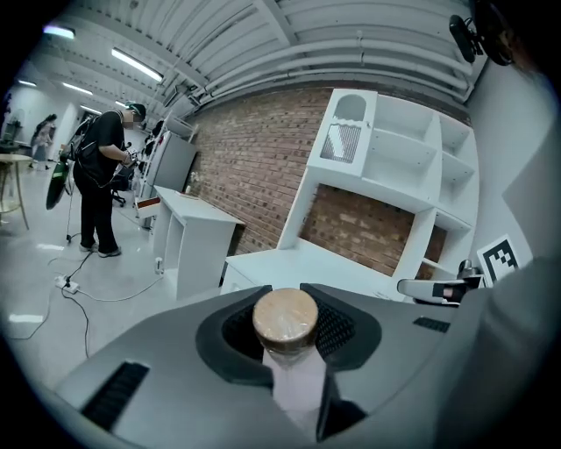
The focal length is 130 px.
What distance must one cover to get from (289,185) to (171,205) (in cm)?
95.3

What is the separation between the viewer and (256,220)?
1.212 metres

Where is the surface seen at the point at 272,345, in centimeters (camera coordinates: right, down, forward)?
(-0.6, 7.7, 6.5)

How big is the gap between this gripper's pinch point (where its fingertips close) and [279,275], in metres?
0.384

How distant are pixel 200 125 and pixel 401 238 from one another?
3.419m

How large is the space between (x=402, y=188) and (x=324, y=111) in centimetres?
95.3

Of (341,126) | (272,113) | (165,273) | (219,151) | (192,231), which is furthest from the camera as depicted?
(219,151)

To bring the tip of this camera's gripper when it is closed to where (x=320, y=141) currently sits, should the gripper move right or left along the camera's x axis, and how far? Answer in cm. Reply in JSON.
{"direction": "right", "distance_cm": 21.2}

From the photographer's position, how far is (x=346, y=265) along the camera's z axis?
784 millimetres

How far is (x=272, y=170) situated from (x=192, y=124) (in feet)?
9.169

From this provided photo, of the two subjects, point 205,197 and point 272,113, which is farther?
point 205,197

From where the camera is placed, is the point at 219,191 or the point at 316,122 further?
the point at 219,191

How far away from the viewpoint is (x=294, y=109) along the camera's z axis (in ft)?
3.716

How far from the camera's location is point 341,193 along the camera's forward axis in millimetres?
905

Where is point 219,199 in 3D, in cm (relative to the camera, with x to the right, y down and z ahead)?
(-74.2, -27.8, 148.0)

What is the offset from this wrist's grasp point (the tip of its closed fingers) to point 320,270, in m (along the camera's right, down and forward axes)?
(0.202, 0.207, 0.572)

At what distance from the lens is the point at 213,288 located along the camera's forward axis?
3.827 feet

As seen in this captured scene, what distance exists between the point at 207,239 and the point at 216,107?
252.8 centimetres

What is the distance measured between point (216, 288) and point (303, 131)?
1.749m

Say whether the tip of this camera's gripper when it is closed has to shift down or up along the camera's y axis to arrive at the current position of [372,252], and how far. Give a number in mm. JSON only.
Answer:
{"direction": "down", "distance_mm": 145}

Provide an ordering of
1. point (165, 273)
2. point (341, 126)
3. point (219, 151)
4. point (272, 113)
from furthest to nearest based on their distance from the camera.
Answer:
point (219, 151), point (272, 113), point (165, 273), point (341, 126)

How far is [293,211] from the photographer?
0.743 meters

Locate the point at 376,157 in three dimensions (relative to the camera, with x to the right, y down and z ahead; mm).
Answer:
(646, -447, 736)

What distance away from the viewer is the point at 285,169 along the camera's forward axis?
1.122 m

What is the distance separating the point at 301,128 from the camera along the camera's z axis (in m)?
1.082

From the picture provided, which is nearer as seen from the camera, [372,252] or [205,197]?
[372,252]

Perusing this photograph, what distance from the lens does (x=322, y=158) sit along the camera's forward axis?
2.173ft
